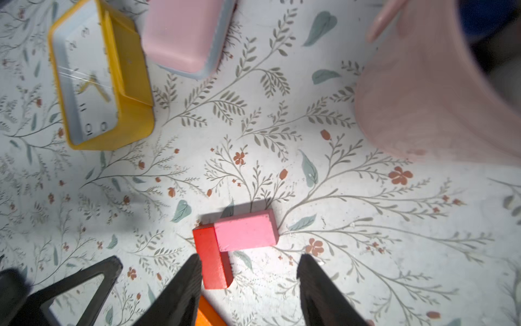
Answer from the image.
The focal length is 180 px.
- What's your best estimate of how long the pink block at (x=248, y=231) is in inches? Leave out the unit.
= 2.4
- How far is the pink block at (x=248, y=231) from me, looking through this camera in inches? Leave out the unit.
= 6.8
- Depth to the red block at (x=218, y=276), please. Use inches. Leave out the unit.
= 7.3
